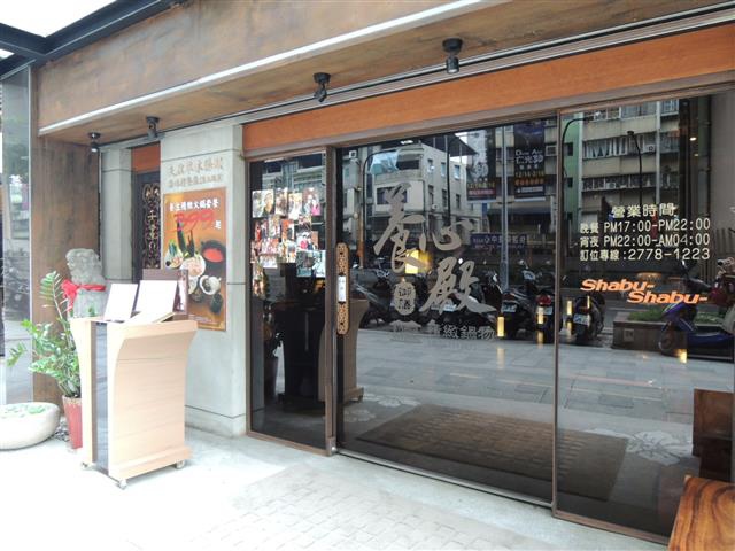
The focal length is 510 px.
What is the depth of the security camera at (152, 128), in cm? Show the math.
Edges: (152, 115), (150, 137)
True size ≈ 18.5 cm
Apparent size = √((152 - 150)² + (137 - 115)²) = 22 px
Depth = focal length × true size / apparent size = 510 × 18.5 / 22 = 428.9 cm
